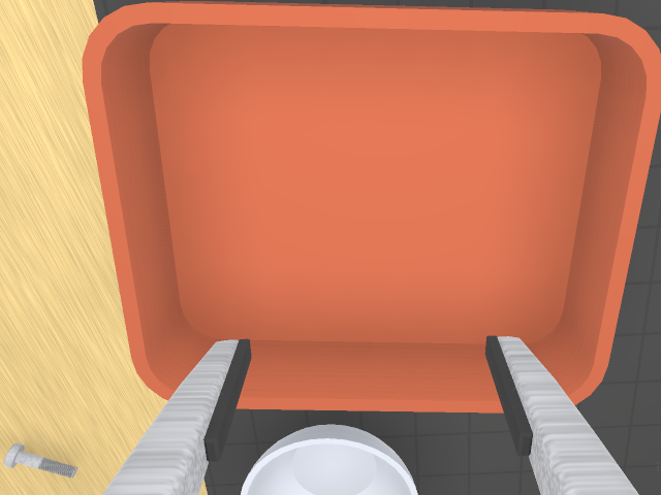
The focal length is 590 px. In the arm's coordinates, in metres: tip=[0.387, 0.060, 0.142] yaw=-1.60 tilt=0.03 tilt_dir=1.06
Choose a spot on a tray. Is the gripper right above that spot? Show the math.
Tray: at (371, 193)
Spot straight below the gripper: (375, 174)
Gap right in the picture ≈ -0.001 m
Gap up in the picture ≈ -0.008 m
Picture right, in the arm's axes = (cos(yaw), sin(yaw)) = (cos(-1.60), sin(-1.60)) = (-0.029, -1.000)
Picture up, in the arm's axes = (-sin(yaw), cos(yaw)) = (1.000, -0.029)
Move = gap right · picture right + gap up · picture up = -0.001 · (-0.029, -1.000) + (-0.008) · (1.000, -0.029) = (-0.008, 0.001) m
New position = tip + move = (0.387, 0.060) + (-0.008, 0.001) = (0.379, 0.061) m
Length of the move = √((-0.008)² + 0.001²) = 0.008 m
Lined up (within 0.02 m)? 0.008 < 0.02, so yes
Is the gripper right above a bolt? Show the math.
Bolt: at (36, 462)
Spot straight below the gripper: (375, 174)
Gap right in the picture ≈ -0.171 m
Gap up in the picture ≈ -0.149 m
Picture right, in the arm's axes = (cos(yaw), sin(yaw)) = (cos(-1.60), sin(-1.60)) = (-0.029, -1.000)
Picture up, in the arm's axes = (-sin(yaw), cos(yaw)) = (1.000, -0.029)
Move = gap right · picture right + gap up · picture up = -0.171 · (-0.029, -1.000) + (-0.149) · (1.000, -0.029) = (-0.144, 0.175) m
New position = tip + move = (0.387, 0.060) + (-0.144, 0.175) = (0.243, 0.235) m
Length of the move = √((-0.144)² + 0.175²) = 0.227 m
Lined up (within 0.02 m)? 0.227 ≥ 0.02, so no
